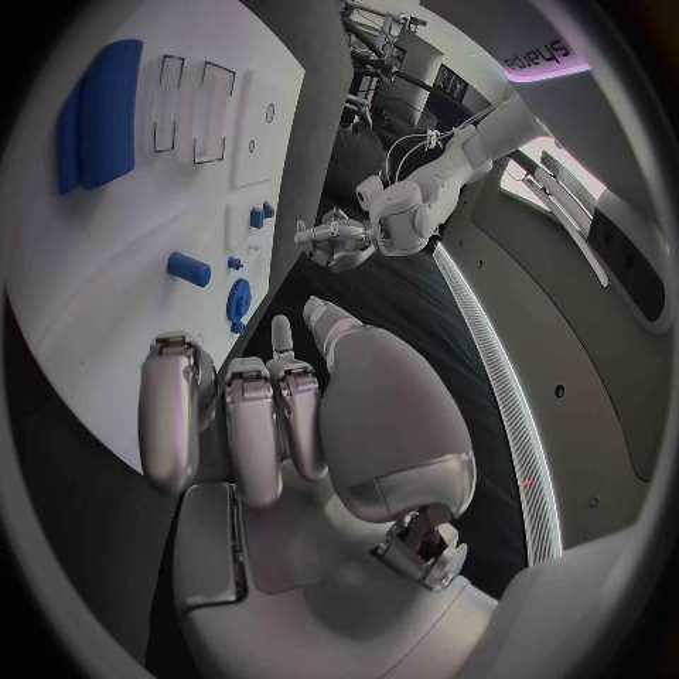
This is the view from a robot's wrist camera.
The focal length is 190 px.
### distance camera the spot at pixel column 177, row 275
Report lengths in millimeters.
123 millimeters.

### Give me the range from the camera to the spot at pixel column 478, row 401. Report lengths in millimeters.
1081 millimeters.

### Does the spot at pixel column 456, row 266 lie beyond 5000 millimeters of the camera? Write 1 for yes and 0 for no.
0

### What's the camera's distance to the spot at pixel column 177, row 200, in millimeters?
112 millimeters.

### So how far away from us is the spot at pixel column 470, row 422 in this picture, in millimeters?
949 millimeters.

